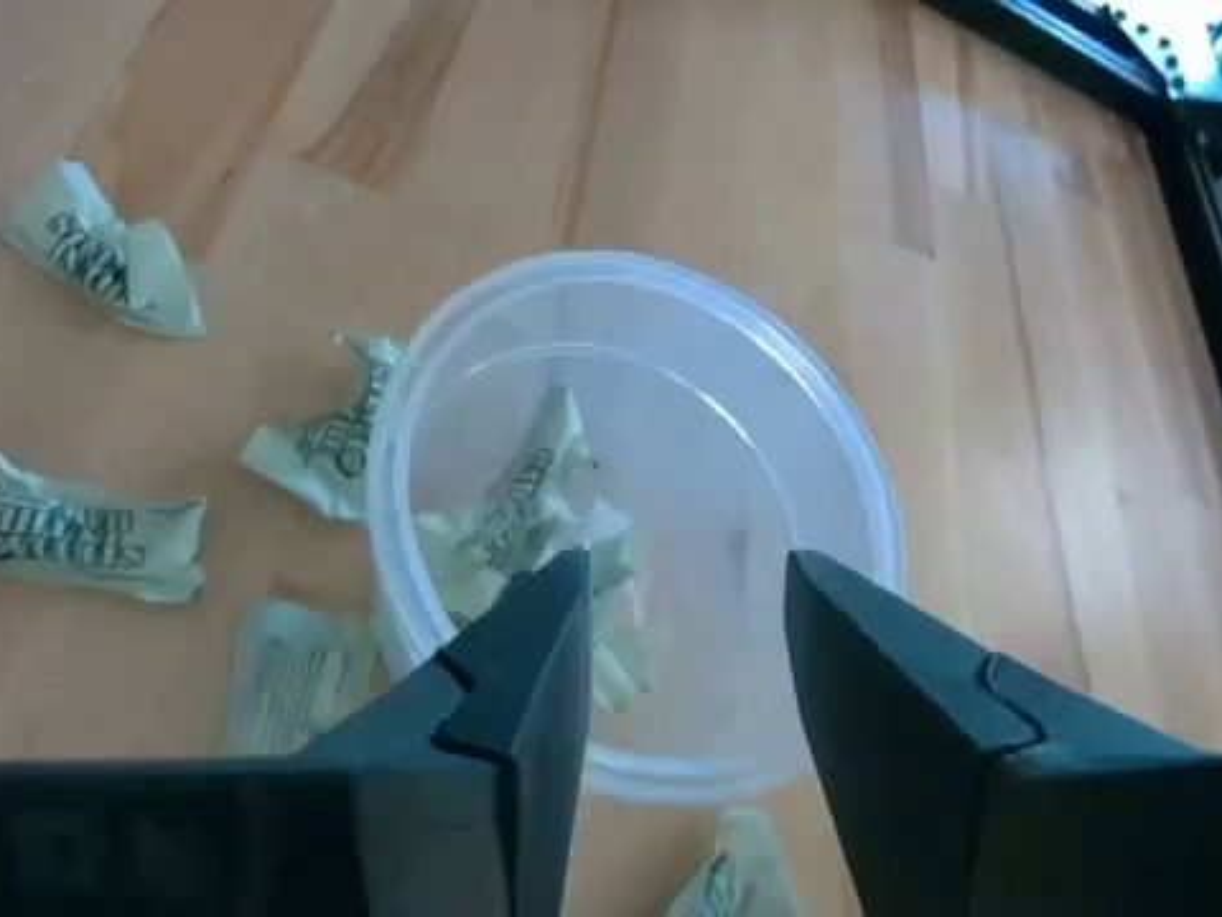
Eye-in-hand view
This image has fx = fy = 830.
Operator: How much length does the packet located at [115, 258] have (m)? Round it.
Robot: 0.05 m
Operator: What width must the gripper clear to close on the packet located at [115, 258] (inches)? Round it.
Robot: 1 in
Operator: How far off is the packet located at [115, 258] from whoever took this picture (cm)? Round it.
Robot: 21 cm
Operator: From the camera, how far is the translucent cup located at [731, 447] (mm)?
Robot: 200 mm
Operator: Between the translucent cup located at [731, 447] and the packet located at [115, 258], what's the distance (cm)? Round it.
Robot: 16 cm
